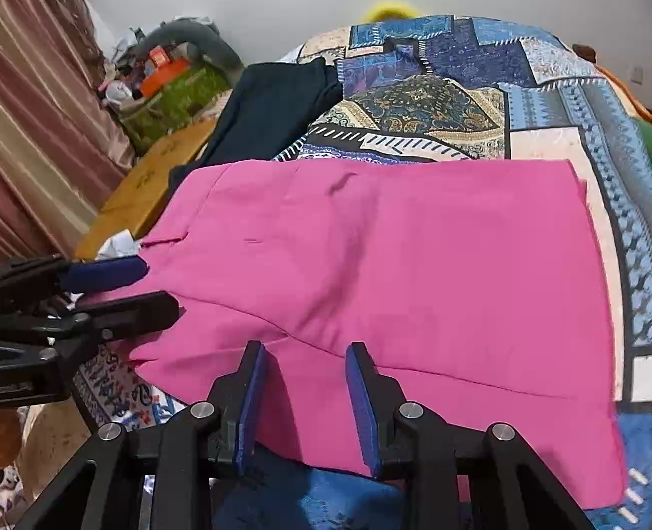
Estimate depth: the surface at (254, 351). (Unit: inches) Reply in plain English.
The estimated depth of the surface at (254, 351) from the camera is 4.2 inches.
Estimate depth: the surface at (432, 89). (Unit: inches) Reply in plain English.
The estimated depth of the surface at (432, 89) from the camera is 13.4 inches.
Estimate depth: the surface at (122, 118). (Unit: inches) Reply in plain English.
The estimated depth of the surface at (122, 118) from the camera is 56.2 inches.
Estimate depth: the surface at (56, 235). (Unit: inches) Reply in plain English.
The estimated depth of the surface at (56, 235) from the camera is 45.3 inches.
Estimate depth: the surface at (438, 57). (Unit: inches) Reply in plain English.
The estimated depth of the surface at (438, 57) from the camera is 18.1 inches.
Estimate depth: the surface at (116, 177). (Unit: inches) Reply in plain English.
The estimated depth of the surface at (116, 177) from the camera is 56.9 inches.
